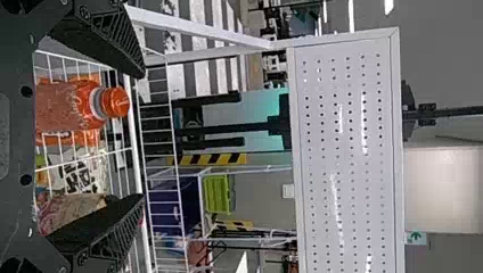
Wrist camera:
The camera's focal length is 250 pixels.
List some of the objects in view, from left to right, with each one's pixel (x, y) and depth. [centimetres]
snack package: [57, 212], 31.6 cm
orange juice bottle: [80, 105], 29.5 cm
snack package: [89, 174], 53.8 cm
green plastic crate: [218, 197], 194.5 cm
white perforated metal panel: [345, 109], 44.6 cm
green exit sign: [411, 238], 279.8 cm

